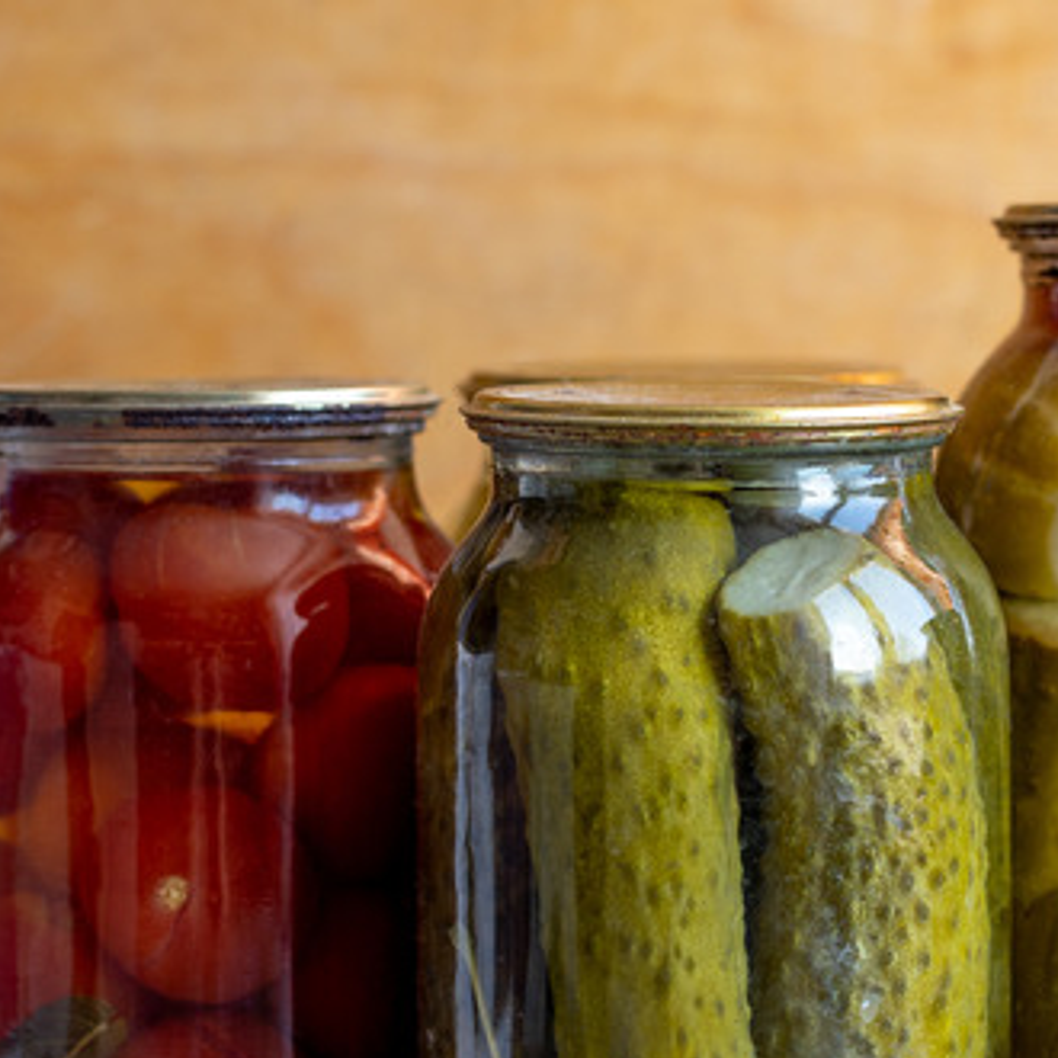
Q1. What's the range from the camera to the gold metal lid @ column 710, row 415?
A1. 75.4 centimetres, roughly.

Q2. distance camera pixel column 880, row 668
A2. About 76.3 centimetres.

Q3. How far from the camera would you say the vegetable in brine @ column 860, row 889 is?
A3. The depth is 76.3 centimetres.

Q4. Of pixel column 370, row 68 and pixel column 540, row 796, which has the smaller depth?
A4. Looks like pixel column 540, row 796.

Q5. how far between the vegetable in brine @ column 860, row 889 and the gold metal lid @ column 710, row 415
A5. approx 8.8 centimetres

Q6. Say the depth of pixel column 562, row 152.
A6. I'd say 108.6 centimetres.

